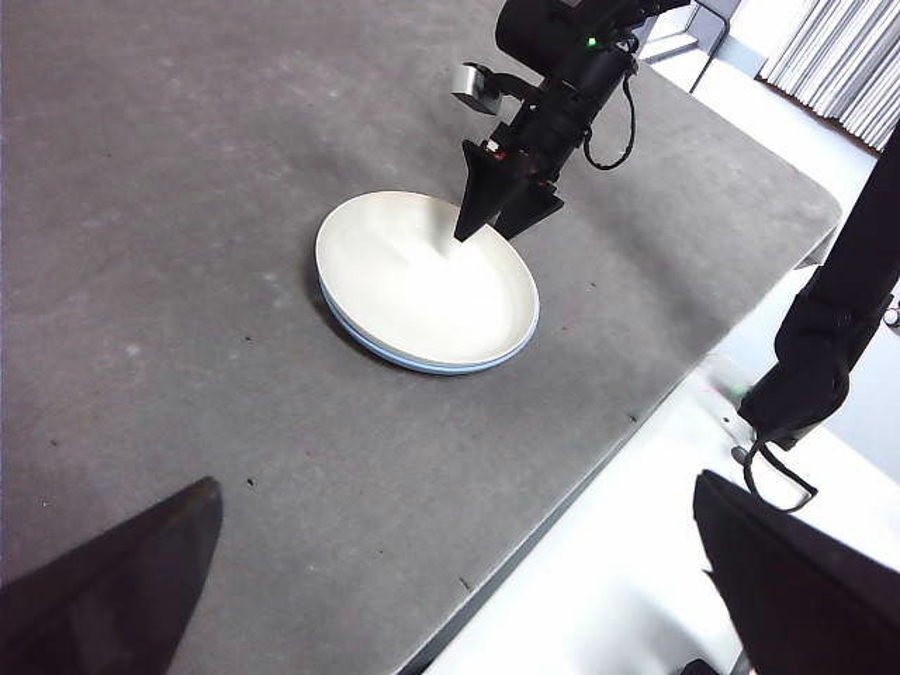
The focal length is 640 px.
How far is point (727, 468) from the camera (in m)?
0.55
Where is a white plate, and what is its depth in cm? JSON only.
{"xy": [439, 301], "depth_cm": 57.1}
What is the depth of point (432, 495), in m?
0.46
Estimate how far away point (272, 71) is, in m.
0.74
